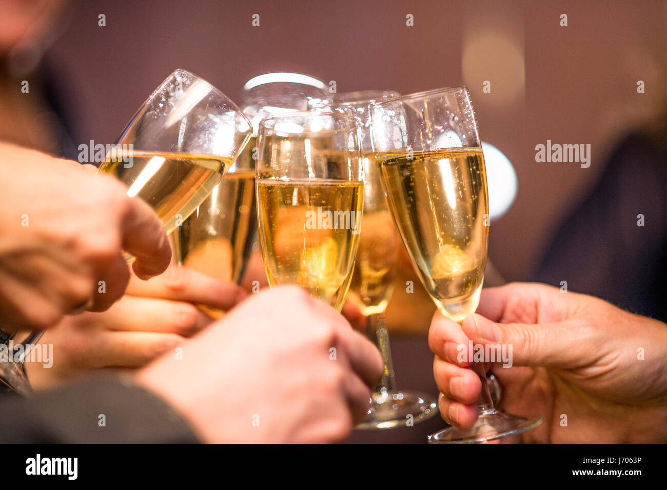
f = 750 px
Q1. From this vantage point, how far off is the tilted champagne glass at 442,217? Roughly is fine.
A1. 0.40 meters

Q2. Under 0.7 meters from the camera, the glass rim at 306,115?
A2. Yes

